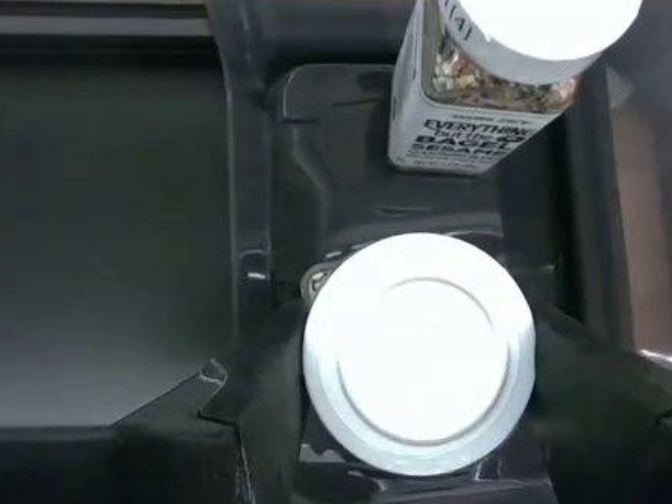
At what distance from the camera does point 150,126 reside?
0.210m

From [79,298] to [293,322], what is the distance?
0.144 metres

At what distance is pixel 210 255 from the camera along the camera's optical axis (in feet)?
0.673

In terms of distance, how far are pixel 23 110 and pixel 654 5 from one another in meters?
0.267

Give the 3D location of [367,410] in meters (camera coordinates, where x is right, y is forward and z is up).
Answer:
(0.006, 0.091, -0.029)

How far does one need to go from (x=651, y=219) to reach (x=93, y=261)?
22.6 cm

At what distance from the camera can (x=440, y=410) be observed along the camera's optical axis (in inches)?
3.60

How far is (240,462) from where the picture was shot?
62 millimetres

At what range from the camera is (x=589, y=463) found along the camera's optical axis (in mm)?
72

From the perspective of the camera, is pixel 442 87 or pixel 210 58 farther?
pixel 210 58

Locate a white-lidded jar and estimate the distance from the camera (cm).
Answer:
(420, 352), 9.3 cm

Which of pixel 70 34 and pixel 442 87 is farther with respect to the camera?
pixel 70 34

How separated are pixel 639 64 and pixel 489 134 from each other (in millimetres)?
103

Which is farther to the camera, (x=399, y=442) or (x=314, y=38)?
(x=314, y=38)

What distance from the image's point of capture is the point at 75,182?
207mm

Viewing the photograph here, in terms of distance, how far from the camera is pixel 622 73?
7.83 inches

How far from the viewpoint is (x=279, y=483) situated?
0.258ft

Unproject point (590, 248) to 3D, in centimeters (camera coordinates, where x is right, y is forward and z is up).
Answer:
(10.4, 19.3, 0.1)
